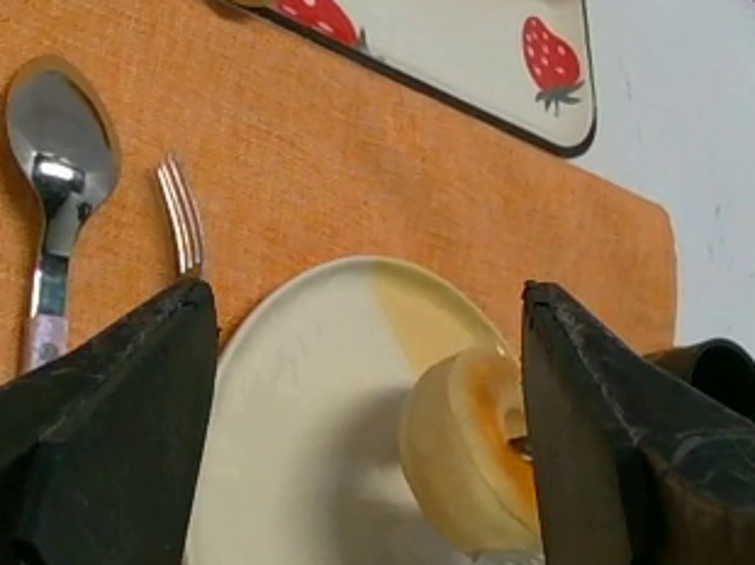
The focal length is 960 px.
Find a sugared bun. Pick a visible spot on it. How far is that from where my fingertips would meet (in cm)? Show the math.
Where the fingertips would meet: pixel (366, 302), depth ≈ 14.9 cm
Sugared bun: pixel (471, 483), depth ≈ 33.3 cm
Ahead = object depth − fingertip depth = 33.3 − 14.9 = 18.4 cm
Right of the fingertips ≈ 3.0 cm
Down from the fingertips ≈ 8.4 cm
Straight-line distance = √(ahead² + right² + down²) = √(18.4² + 3.0² + 8.4²) = 20.4 cm
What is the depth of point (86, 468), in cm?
8.7
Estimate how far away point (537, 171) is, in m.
0.516
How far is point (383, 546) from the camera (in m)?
0.378
